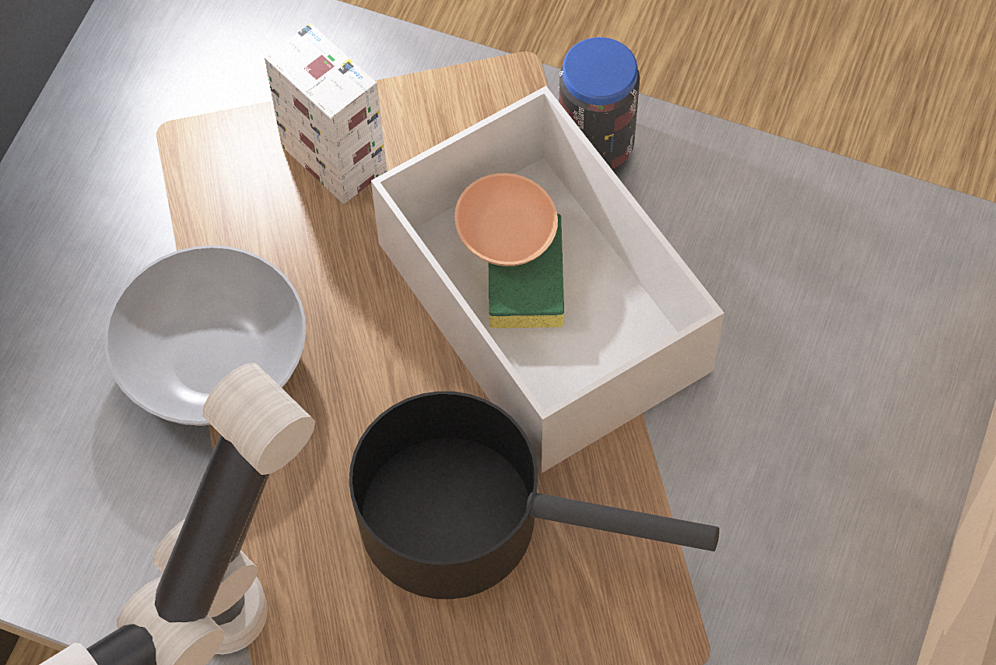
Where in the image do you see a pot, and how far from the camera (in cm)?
[468,497], 192.2 cm

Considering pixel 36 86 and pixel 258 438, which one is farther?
pixel 36 86

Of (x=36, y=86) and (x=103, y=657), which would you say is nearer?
(x=103, y=657)

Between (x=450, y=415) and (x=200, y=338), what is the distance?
10.82 inches

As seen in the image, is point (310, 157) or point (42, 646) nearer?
point (310, 157)

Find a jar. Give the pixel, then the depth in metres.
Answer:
(602, 95), 1.972 metres

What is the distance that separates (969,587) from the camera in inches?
61.72

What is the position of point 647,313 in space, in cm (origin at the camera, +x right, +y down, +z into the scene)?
(14.8, -1.9, 201.2)

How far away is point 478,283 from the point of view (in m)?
2.029

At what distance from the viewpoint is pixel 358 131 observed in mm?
1994

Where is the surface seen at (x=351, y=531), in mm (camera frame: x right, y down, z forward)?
(-138, 186, 1912)

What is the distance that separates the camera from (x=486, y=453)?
194.3 cm

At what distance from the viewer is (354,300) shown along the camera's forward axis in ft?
6.646

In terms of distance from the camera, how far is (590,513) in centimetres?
180.5

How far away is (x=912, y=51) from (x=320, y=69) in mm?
1313

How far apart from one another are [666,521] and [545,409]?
224 mm

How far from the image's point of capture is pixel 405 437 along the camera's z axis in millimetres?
1926

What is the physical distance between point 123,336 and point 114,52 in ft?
1.193

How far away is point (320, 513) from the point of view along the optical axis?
1.920 metres
